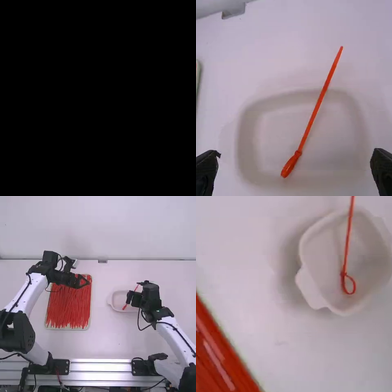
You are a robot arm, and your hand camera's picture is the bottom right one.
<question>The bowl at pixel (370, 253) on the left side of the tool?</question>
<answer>No.</answer>
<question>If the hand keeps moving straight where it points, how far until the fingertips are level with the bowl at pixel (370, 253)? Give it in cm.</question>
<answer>35.2</answer>
